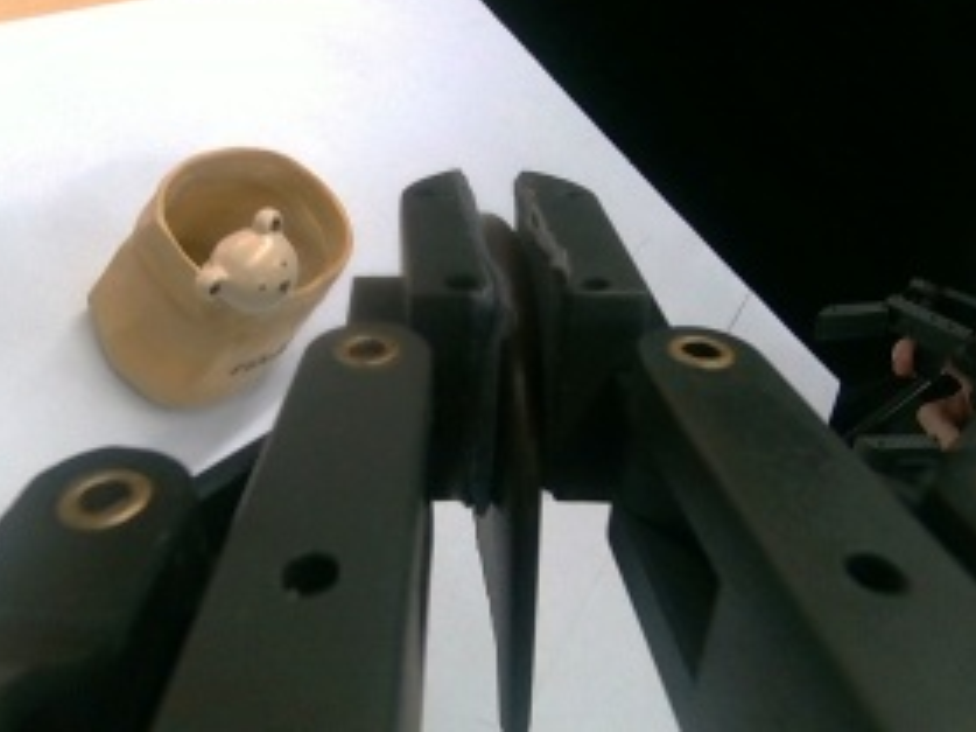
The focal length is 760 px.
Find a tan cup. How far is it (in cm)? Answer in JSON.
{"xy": [190, 348], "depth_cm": 27.0}
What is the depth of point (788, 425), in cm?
6.9
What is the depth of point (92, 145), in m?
0.348
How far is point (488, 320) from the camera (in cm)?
8.8
